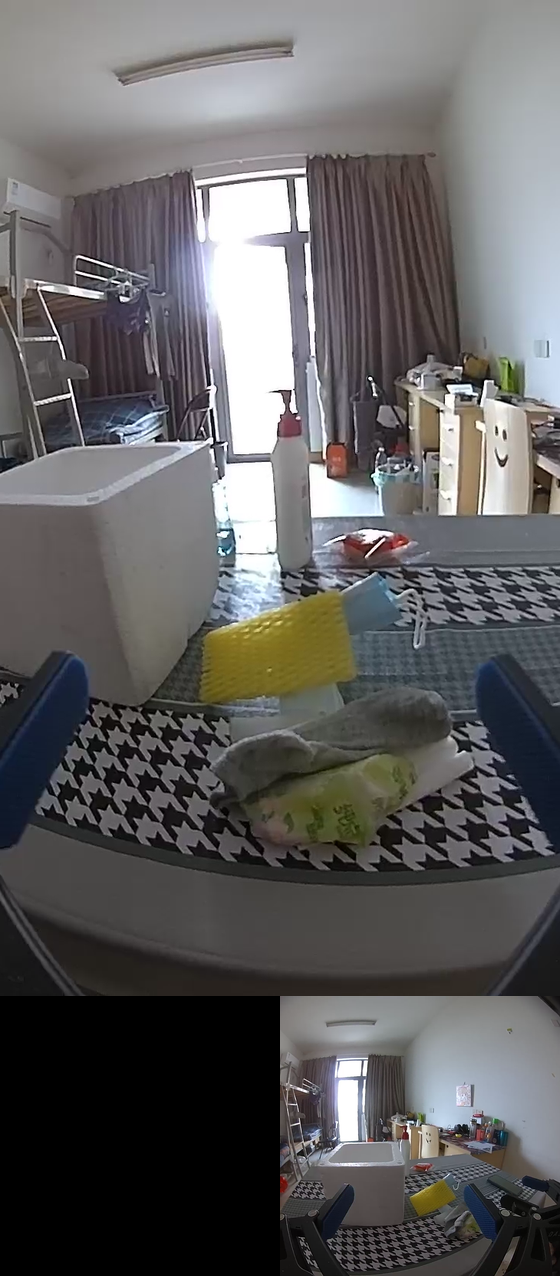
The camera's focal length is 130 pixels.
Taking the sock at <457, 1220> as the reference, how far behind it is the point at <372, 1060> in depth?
307.3 centimetres.
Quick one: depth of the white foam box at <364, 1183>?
21.6 centimetres.
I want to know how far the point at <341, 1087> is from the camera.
320.9 centimetres.
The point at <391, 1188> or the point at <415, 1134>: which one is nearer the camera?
The point at <391, 1188>.
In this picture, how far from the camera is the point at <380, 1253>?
17.0 centimetres.
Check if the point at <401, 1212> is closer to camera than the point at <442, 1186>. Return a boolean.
True
